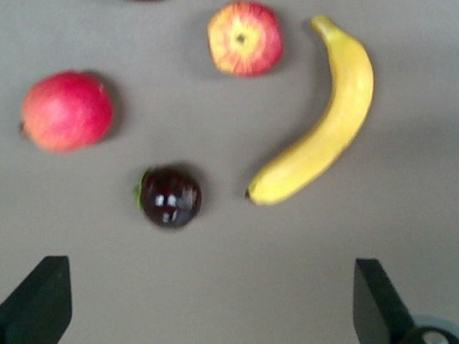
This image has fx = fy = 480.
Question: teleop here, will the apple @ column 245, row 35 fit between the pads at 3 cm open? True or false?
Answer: false

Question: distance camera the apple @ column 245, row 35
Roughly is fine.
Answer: about 42 cm

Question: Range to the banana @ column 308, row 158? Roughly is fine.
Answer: about 45 cm

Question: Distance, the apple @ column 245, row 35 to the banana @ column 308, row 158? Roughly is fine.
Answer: about 13 cm

